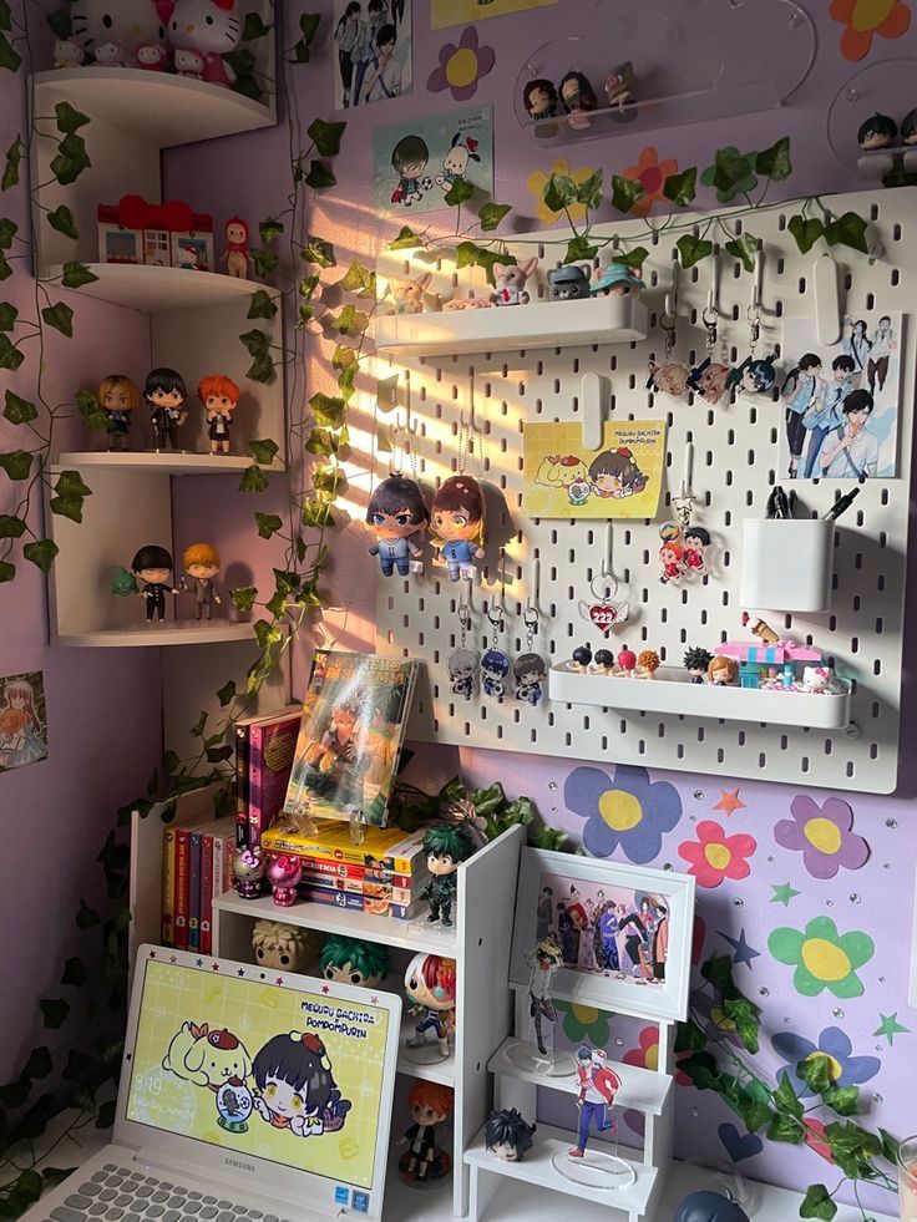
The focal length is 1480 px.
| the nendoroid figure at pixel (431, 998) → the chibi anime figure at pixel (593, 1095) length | 0.6ft |
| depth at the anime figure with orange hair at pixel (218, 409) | 5.1ft |
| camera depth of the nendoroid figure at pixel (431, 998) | 4.6ft |
